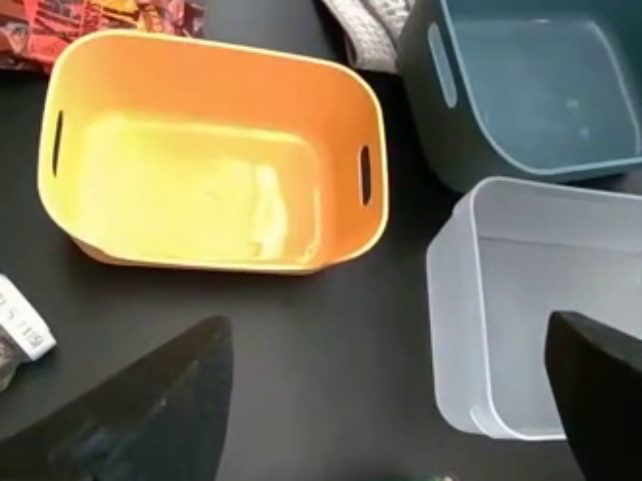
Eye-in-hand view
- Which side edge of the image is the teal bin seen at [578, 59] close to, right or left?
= right
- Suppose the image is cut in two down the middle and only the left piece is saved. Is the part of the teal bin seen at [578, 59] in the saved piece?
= no
